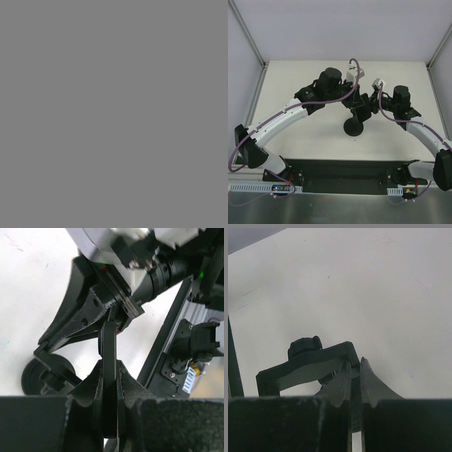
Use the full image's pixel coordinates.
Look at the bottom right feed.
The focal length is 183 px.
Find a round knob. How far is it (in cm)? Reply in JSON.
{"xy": [304, 346], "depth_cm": 14.1}
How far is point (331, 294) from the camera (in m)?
0.444
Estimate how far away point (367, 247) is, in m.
0.505
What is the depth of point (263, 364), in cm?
38.1
